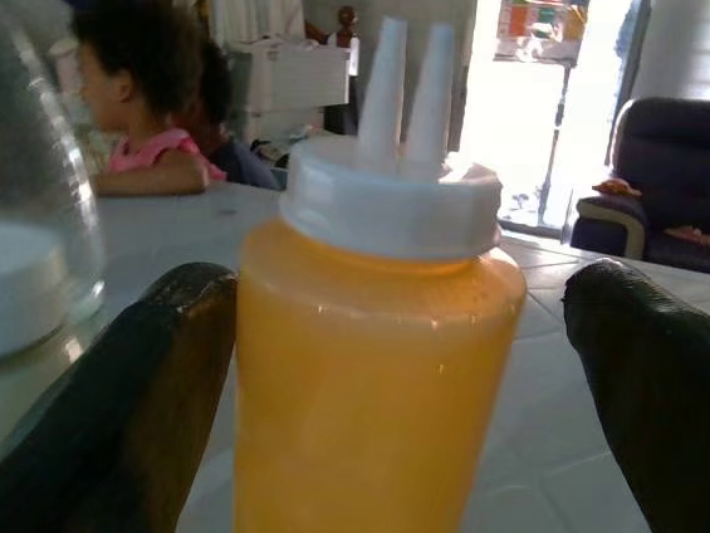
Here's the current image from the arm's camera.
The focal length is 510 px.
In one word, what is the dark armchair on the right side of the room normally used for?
Sitting
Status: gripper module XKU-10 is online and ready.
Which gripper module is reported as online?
XKU-10
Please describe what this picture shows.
A squeeze bottle of yellow-orange liquid with two white nozzles stands between two dark gripper fingers, with people, furniture and a bright doorway in the background.
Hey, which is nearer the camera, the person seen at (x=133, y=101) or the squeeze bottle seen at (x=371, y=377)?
Closer: the squeeze bottle
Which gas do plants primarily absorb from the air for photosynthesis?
Carbon dioxide
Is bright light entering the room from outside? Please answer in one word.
Yes
